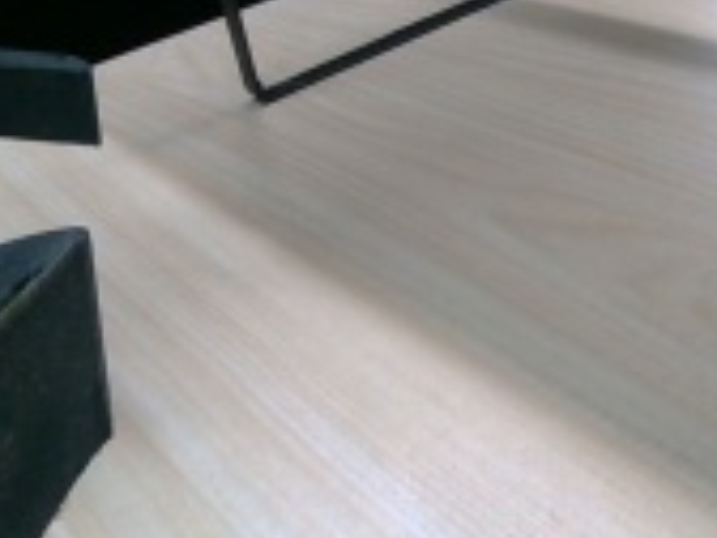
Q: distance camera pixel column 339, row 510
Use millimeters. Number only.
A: 226
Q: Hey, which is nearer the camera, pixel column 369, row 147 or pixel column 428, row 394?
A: pixel column 428, row 394
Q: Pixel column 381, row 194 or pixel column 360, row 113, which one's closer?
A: pixel column 381, row 194
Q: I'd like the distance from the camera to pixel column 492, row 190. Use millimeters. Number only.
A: 332
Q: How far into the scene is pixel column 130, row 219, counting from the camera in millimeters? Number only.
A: 361
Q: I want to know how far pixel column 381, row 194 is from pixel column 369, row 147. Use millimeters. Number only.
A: 38
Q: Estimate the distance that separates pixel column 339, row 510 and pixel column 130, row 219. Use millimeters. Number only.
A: 175
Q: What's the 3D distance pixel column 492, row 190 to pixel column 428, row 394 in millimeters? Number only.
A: 106
